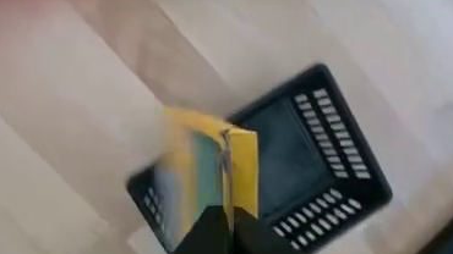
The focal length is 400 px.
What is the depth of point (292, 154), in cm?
32.2
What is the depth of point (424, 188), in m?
0.34
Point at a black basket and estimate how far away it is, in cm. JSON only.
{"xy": [322, 182], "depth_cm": 32.7}
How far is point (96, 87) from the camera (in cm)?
29.6
